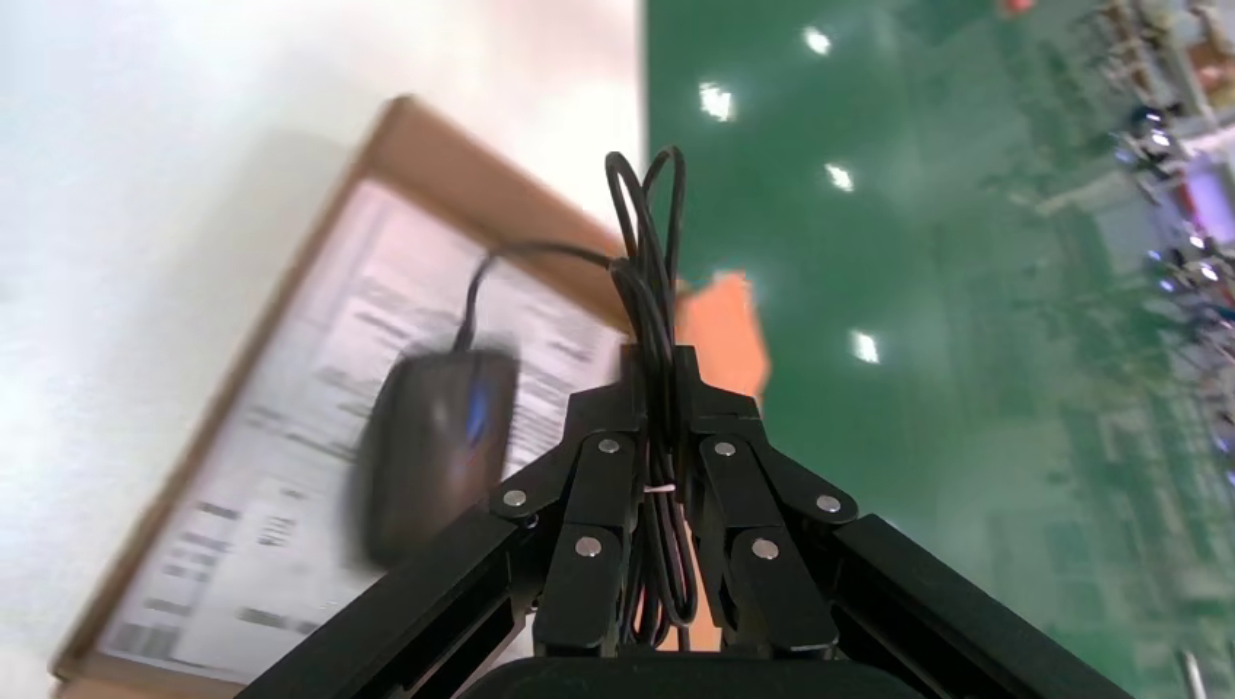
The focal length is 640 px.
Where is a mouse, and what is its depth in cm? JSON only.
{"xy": [436, 446], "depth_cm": 25.6}
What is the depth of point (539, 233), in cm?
32.2
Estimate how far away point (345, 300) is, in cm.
28.2
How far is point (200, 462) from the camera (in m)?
0.23
